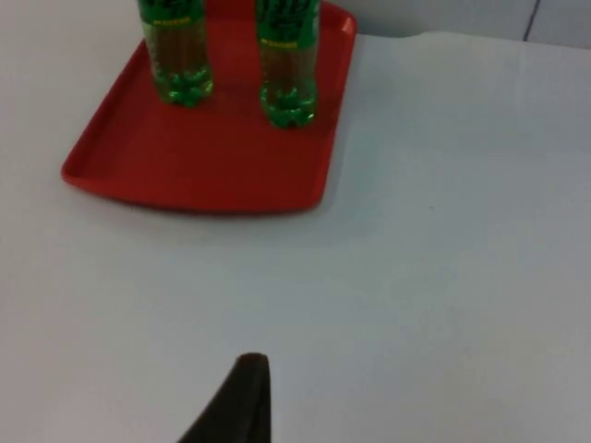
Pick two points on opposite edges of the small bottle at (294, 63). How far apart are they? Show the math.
Physical size ~ 5.2 cm
Endpoints: (261, 63), (315, 63)
Size in pixels = 315 - 261 = 54 px
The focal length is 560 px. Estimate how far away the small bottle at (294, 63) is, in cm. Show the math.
Depth = focal length * physical size / size in pixels = 560 * 5.2 / 54 = 53.9 cm
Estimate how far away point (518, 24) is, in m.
0.691
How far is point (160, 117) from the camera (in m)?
0.615
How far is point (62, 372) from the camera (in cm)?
42.4
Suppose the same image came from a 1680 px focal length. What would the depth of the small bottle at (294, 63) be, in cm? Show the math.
Depth = focal length * physical size / size in pixels = 1680 * 5.2 / 54 = 161.8 cm
